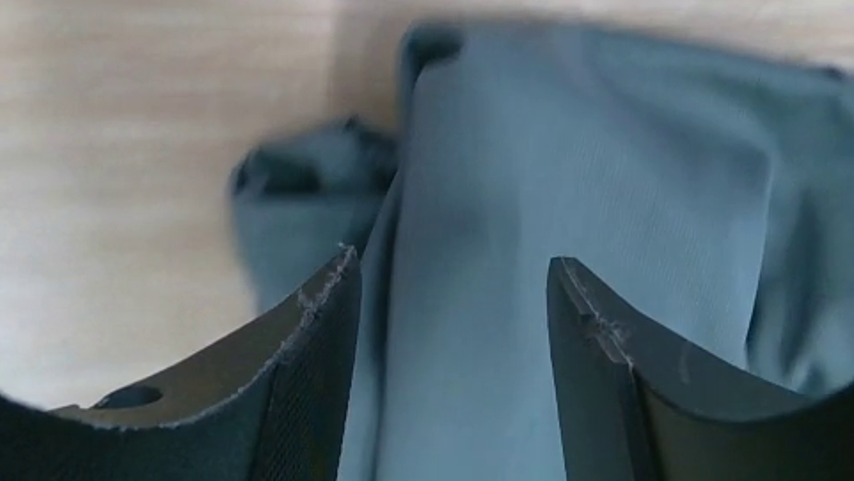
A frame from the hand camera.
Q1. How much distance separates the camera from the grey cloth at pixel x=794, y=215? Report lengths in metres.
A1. 0.224 metres, roughly.

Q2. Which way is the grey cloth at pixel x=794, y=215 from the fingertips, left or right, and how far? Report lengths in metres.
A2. Roughly 0.107 metres to the right for the grey cloth at pixel x=794, y=215.

